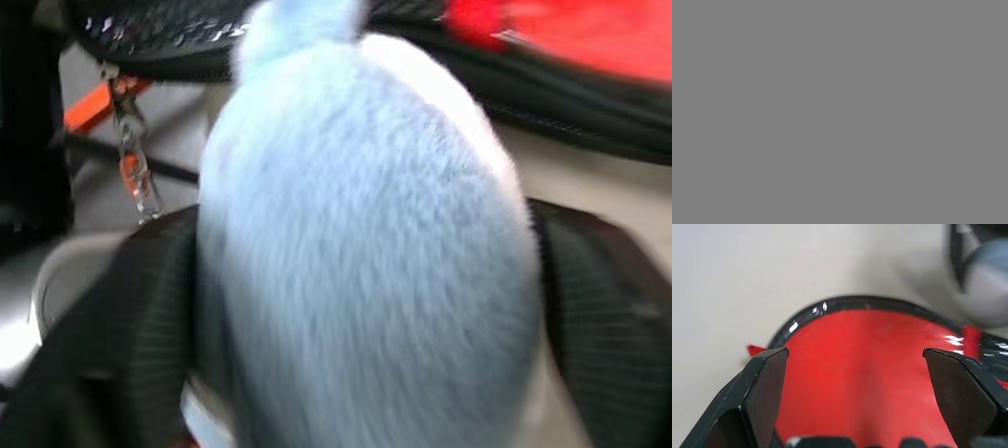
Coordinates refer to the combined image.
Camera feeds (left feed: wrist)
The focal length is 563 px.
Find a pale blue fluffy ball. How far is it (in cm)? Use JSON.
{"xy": [367, 298], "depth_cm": 7.5}
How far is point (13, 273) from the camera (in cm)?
28.1
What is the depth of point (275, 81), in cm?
8.9
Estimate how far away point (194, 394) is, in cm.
8.7
